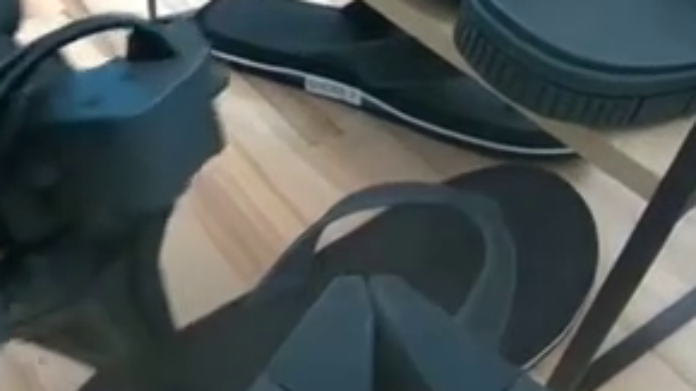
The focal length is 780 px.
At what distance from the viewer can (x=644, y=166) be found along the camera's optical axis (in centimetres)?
25.9

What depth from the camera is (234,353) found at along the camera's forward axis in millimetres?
349

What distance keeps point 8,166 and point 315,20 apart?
341 mm

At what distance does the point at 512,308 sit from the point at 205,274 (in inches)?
6.08

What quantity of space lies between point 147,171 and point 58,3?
1.337 feet

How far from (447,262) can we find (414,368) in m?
0.32

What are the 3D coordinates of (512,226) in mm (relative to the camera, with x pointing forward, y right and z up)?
(417, 86, -16)

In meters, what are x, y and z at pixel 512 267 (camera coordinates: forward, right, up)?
(0.394, 0.081, -0.035)

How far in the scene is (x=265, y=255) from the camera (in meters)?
0.42

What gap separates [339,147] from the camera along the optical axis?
1.594 ft

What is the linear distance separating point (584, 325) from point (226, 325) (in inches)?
6.24

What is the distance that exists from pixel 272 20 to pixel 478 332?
0.29 m

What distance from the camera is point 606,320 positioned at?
30.4 centimetres

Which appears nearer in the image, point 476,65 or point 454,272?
point 476,65

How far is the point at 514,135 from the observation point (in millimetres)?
475

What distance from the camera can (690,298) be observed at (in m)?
0.41

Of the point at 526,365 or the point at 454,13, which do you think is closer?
the point at 454,13

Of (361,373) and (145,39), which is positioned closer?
(361,373)

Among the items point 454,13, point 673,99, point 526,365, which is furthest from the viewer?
point 526,365

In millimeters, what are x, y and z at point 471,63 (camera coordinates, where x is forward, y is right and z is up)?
(278, 43, 47)

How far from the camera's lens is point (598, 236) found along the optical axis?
443mm

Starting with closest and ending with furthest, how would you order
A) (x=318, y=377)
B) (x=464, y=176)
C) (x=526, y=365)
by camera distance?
(x=318, y=377) < (x=526, y=365) < (x=464, y=176)

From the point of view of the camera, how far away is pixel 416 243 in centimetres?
40.3
